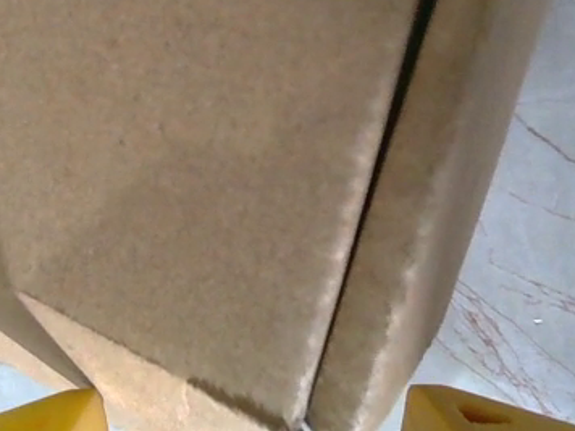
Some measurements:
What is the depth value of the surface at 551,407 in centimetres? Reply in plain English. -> Roughly 10 centimetres from the viewpoint.
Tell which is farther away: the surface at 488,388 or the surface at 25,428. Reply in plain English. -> The surface at 488,388 sits farther back.
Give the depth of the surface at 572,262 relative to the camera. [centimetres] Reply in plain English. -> It's 10 centimetres away.
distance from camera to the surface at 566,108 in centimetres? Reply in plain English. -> Maybe 9 centimetres.
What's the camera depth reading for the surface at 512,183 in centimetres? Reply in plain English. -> 9 centimetres, roughly.
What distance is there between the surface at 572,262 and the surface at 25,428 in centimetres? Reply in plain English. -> About 8 centimetres apart.
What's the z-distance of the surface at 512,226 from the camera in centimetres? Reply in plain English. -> Maybe 10 centimetres.
